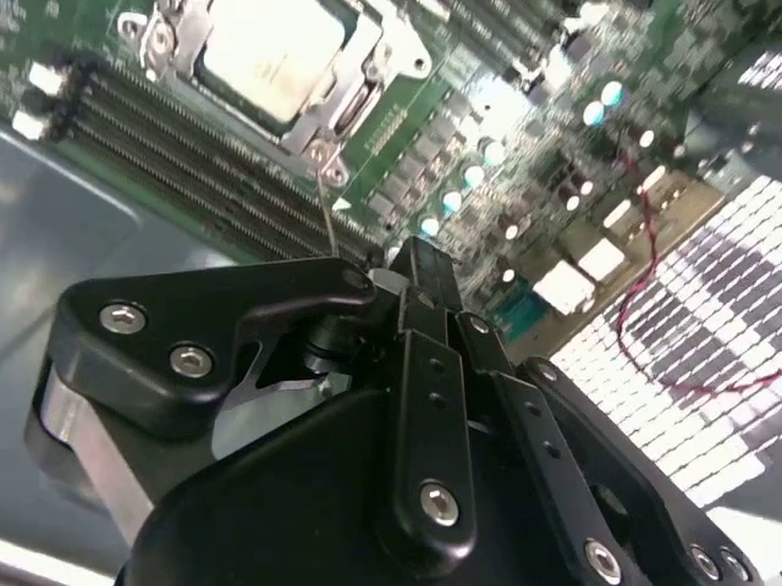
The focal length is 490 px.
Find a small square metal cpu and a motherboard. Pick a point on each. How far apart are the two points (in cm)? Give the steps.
Small square metal cpu: pixel (273, 49), depth ≈ 18.0 cm
Motherboard: pixel (493, 128), depth ≈ 20.3 cm
Gap in the image plane ≈ 9.0 cm
Depth gap = 20.3 − 18.0 = 2.3 cm
Distance = √(gap in the image plane² + depth gap²) = √(9.0² + 2.3²) = 9.3 cm
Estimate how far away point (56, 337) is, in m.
0.07
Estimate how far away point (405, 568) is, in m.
0.06
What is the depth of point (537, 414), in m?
0.09
